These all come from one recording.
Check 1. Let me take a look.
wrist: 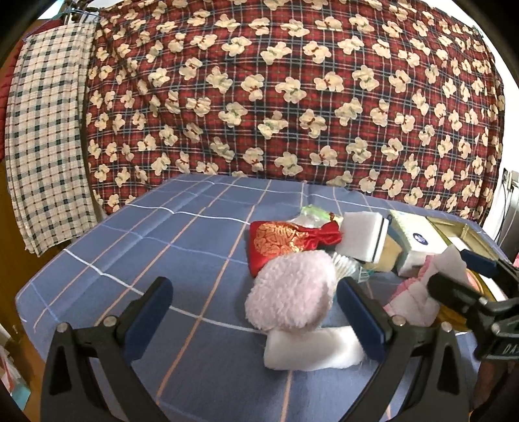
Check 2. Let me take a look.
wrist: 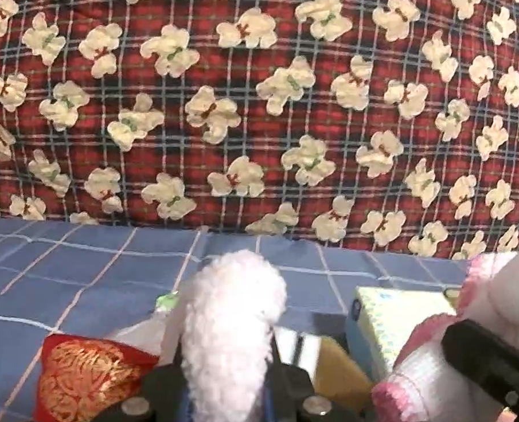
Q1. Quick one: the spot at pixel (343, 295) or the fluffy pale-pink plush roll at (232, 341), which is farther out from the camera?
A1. spot at pixel (343, 295)

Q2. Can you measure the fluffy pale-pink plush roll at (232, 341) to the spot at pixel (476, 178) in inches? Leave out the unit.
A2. 23.6

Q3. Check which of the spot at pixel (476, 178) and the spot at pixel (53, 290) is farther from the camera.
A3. spot at pixel (476, 178)

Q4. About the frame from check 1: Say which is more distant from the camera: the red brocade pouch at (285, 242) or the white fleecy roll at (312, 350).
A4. red brocade pouch

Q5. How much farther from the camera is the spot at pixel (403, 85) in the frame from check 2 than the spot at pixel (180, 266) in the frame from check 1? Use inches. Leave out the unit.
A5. 9.4

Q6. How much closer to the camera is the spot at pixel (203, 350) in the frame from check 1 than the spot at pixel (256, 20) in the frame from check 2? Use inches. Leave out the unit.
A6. 10.9

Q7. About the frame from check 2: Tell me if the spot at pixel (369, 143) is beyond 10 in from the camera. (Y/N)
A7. Y

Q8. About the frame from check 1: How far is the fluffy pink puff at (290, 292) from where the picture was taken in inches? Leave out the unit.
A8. 5.1

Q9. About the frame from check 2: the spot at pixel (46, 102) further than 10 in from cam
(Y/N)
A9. Y

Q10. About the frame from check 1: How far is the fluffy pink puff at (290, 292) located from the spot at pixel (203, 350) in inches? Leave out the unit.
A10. 3.5

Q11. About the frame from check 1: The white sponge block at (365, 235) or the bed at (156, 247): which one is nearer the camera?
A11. white sponge block

